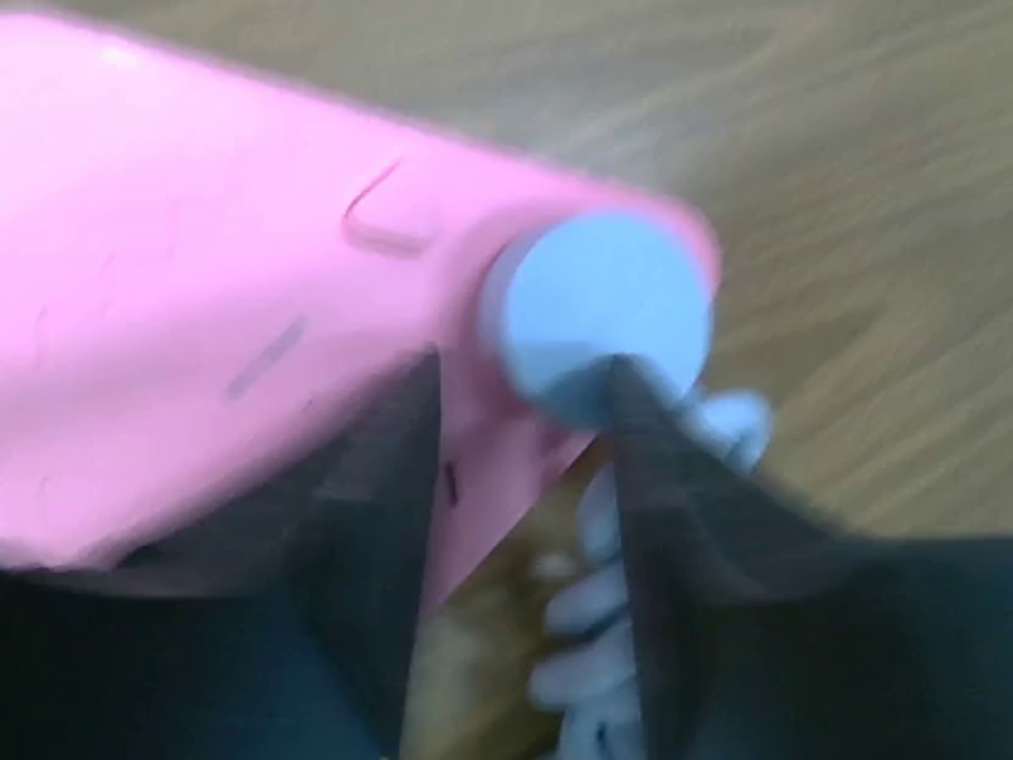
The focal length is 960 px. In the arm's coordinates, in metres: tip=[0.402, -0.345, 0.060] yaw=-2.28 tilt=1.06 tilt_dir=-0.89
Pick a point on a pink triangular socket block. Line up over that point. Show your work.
Pink triangular socket block: pixel (196, 252)
Where the gripper would land: (524, 370)
Error right in the image ≈ -0.050 m
Error up in the image ≈ 0.017 m
Image right, in the arm's axes = (cos(yaw), sin(yaw)) = (cos(-2.28), sin(-2.28)) = (-0.651, -0.759)
Image up, in the arm's axes = (-sin(yaw), cos(yaw)) = (0.759, -0.651)
Move = error right · image right + error up · image up = -0.050 · (-0.651, -0.759) + 0.017 · (0.759, -0.651) = (0.045, 0.027) m
Goal = tip + move = (0.402, -0.345) + (0.045, 0.027) = (0.447, -0.318) m
Distance to move = √(0.045² + 0.027²) = 0.052 m
Lined up before moving (within 0.02 m)? 0.052 ≥ 0.02, so no
